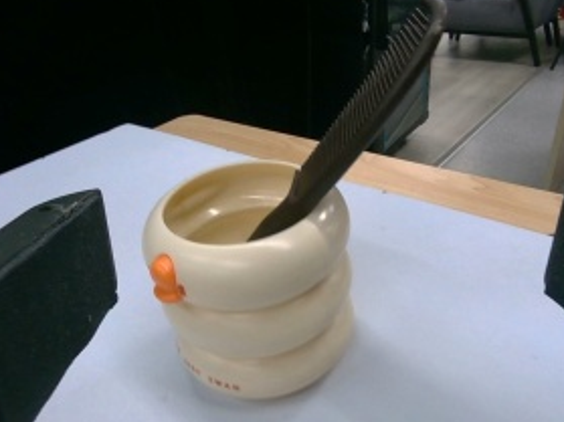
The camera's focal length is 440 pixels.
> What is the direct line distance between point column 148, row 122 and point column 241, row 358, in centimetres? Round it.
Around 128 cm.
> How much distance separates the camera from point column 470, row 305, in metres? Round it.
The camera is 0.27 m from point column 470, row 305.
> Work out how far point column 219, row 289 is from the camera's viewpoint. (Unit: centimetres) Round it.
It's about 19 cm away.
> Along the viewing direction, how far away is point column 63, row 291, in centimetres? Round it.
That's 8 cm.
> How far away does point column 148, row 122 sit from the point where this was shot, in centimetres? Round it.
Around 138 cm.
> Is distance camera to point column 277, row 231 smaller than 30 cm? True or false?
true
